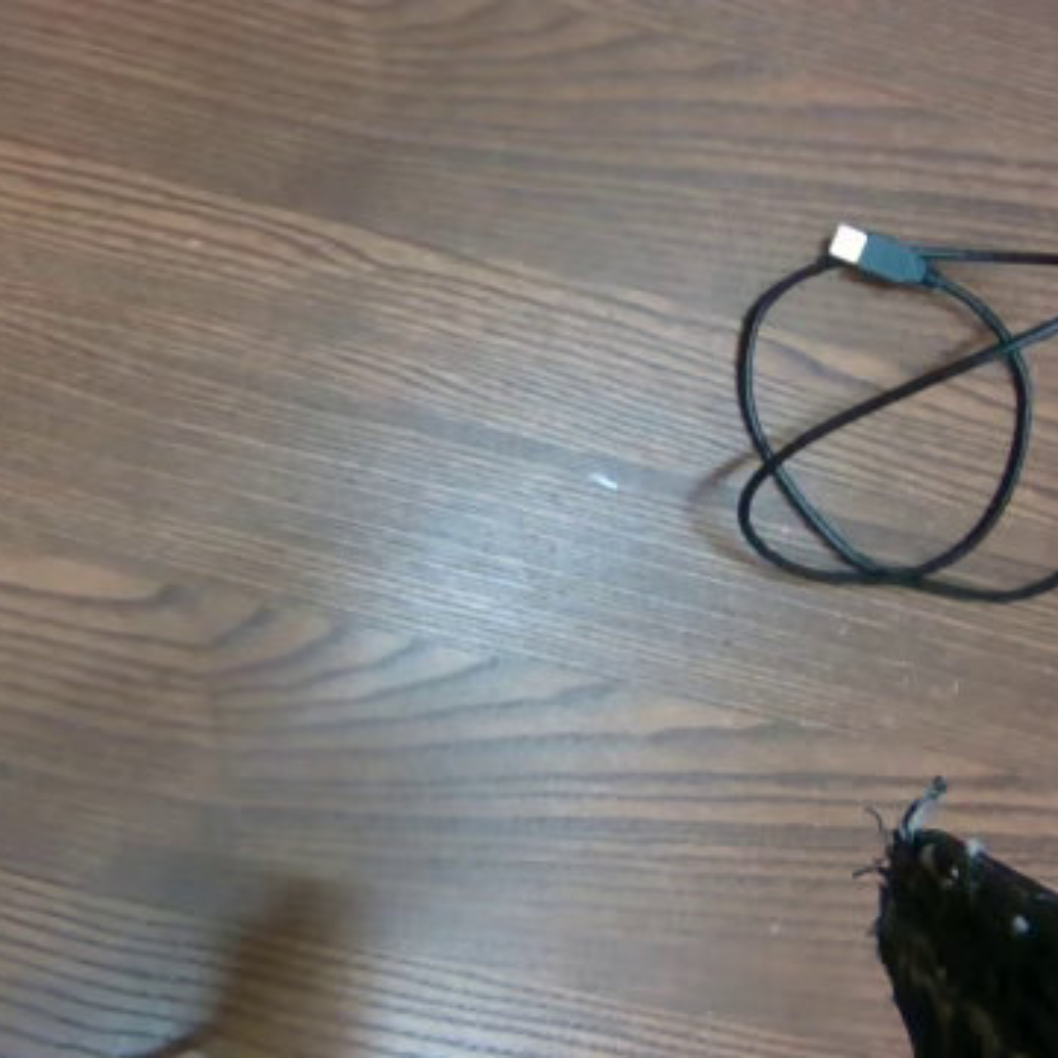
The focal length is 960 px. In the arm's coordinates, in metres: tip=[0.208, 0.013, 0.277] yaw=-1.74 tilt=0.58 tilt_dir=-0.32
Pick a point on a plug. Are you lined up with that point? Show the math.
Plug: pixel (871, 251)
Going straight down, the gripper lands at: (354, 702)
Error right in the picture ≈ 0.214 m
Error up in the picture ≈ 0.192 m
Picture right, in the arm's axes = (cos(yaw), sin(yaw)) = (cos(-1.74), sin(-1.74)) = (-0.168, -0.986)
Picture up, in the arm's axes = (-sin(yaw), cos(yaw)) = (0.986, -0.168)
Move = error right · picture right + error up · picture up = 0.214 · (-0.168, -0.986) + 0.192 · (0.986, -0.168) = (0.153, -0.243) m
Goal = tip + move = (0.208, 0.013) + (0.153, -0.243) = (0.361, -0.230) m
Length of the move = √(0.153² + (-0.243)²) = 0.287 m
Lined up (within 0.02 m)? 0.287 ≥ 0.02, so no
